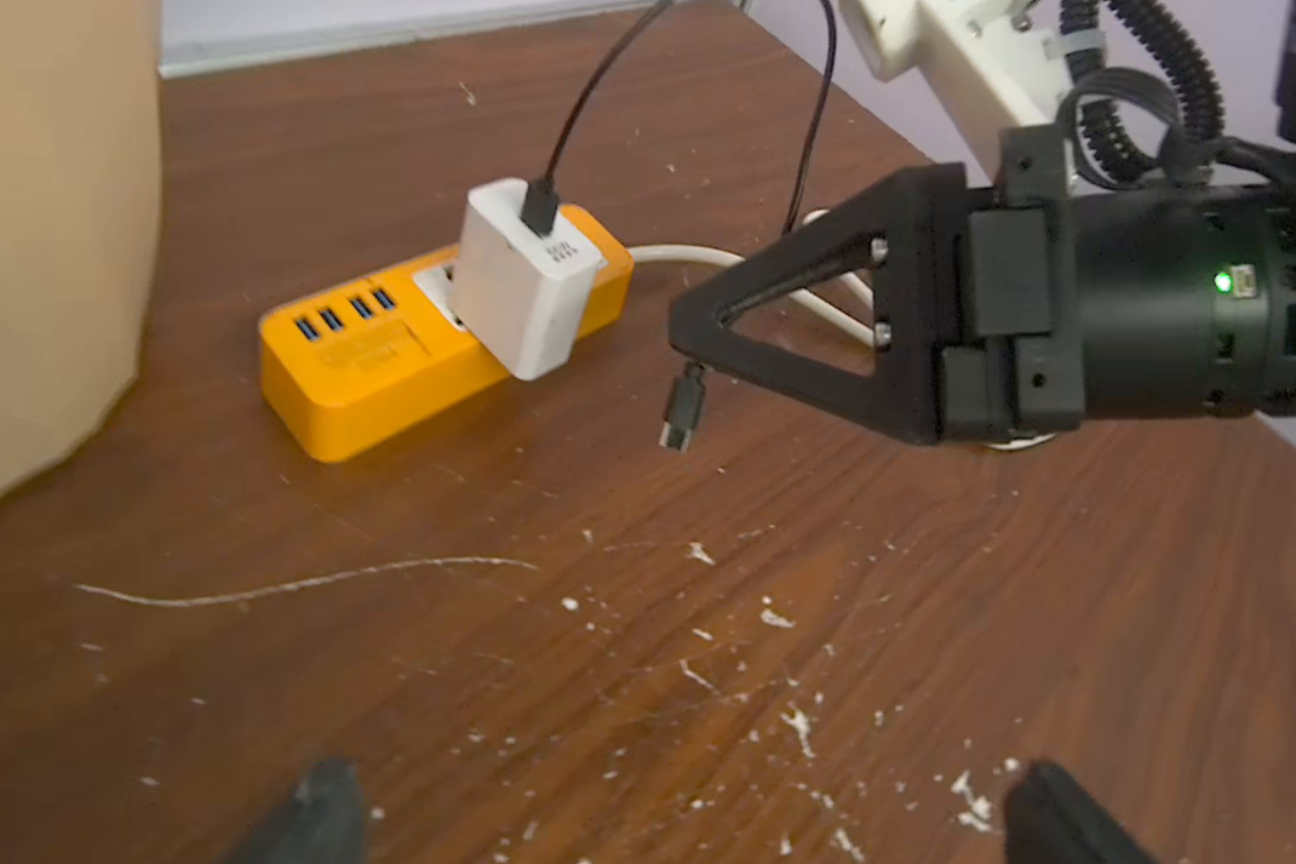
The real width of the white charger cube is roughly 5.7 centimeters.
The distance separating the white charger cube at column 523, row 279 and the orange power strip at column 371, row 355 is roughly 6.3 centimeters.
